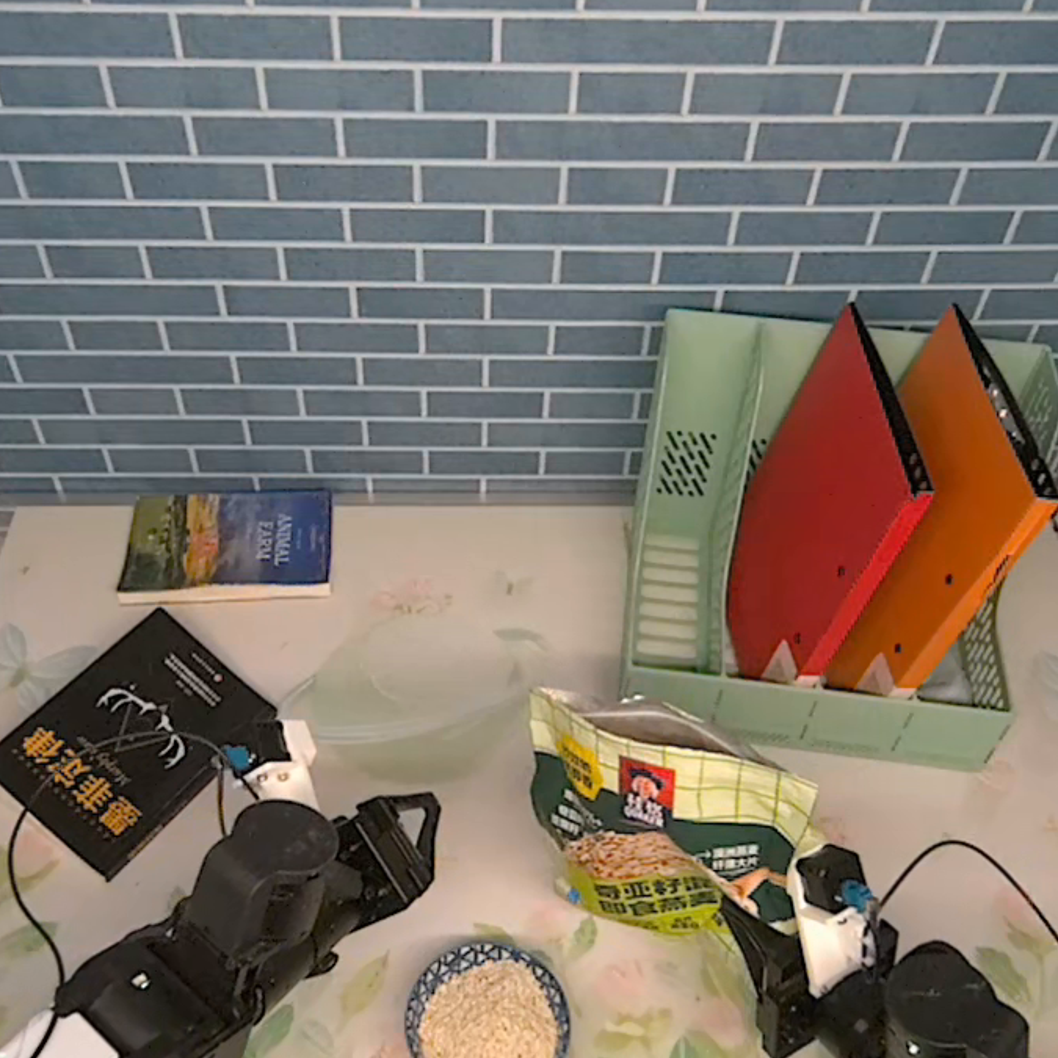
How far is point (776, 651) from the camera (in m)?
1.00
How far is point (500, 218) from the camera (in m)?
1.01
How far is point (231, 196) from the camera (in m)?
1.00
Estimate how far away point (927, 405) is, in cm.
89.4
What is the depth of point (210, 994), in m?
0.61
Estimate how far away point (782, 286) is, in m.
1.06
